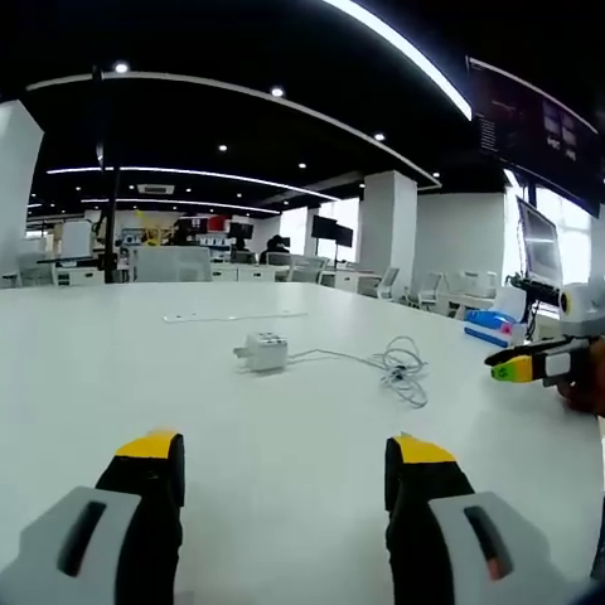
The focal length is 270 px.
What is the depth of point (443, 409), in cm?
20.9
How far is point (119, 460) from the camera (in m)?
0.073
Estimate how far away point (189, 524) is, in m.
0.093
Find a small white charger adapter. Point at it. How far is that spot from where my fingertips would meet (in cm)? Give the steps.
Where the fingertips would meet: pixel (272, 413), depth ~ 12.4 cm
Small white charger adapter: pixel (264, 351), depth ~ 27.8 cm
Ahead = object depth - fingertip depth = 27.8 - 12.4 = 15.4 cm
Right of the fingertips ~ -1.2 cm
Down from the fingertips ~ -0.8 cm
Straight-line distance = sqrt(ahead**2 + right**2 + down**2) = sqrt(15.4**2 + (-1.2)**2 + (-0.8)**2) = 15.5 cm
